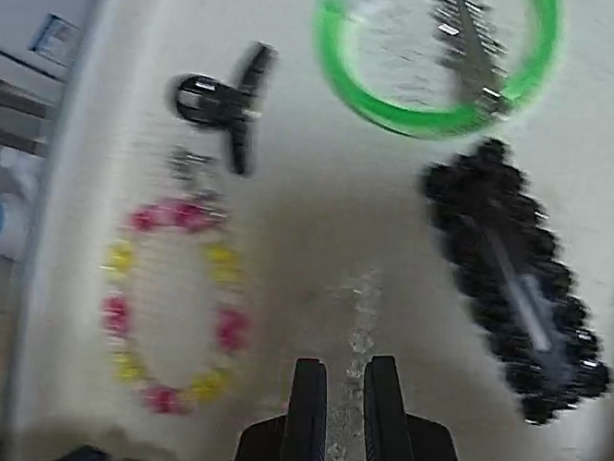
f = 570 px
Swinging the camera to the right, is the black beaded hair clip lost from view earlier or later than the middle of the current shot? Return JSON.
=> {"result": "later"}
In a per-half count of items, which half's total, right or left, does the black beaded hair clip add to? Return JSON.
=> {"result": "right"}
